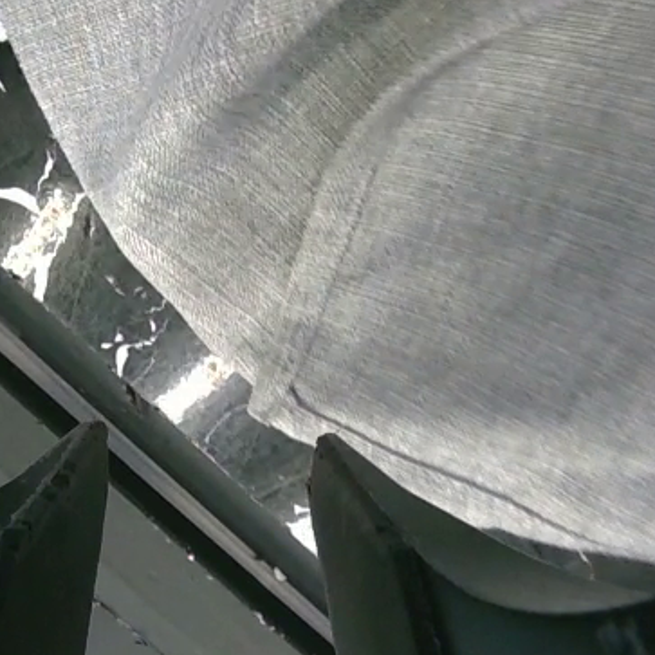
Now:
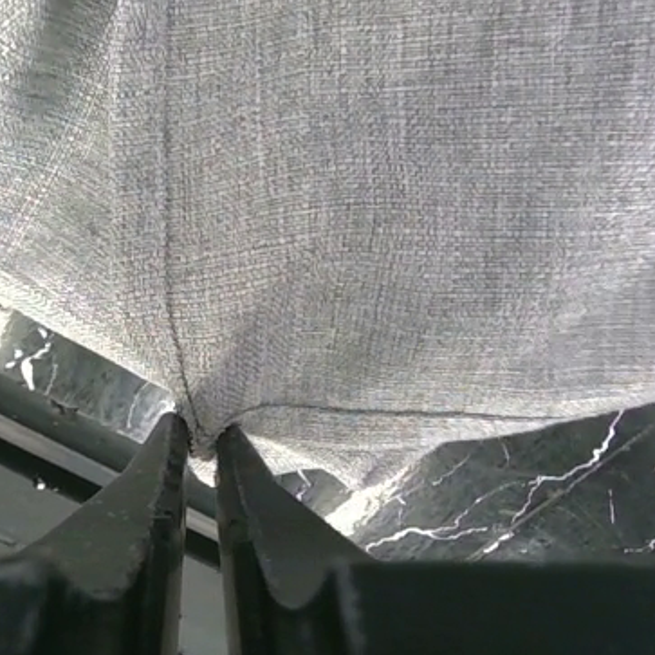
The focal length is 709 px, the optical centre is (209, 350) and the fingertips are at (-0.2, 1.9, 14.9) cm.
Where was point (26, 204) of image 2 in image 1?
[187, 193]
